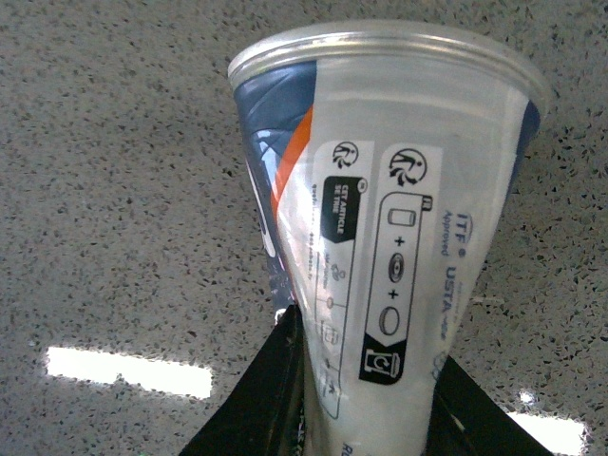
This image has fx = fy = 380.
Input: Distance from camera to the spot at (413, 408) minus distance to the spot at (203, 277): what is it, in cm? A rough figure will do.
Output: -9 centimeters.
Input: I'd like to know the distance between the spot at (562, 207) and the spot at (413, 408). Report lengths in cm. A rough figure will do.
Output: 10 centimeters.
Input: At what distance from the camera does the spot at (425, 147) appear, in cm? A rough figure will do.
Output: 6 centimeters.
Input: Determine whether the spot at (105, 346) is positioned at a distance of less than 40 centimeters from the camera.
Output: Yes.
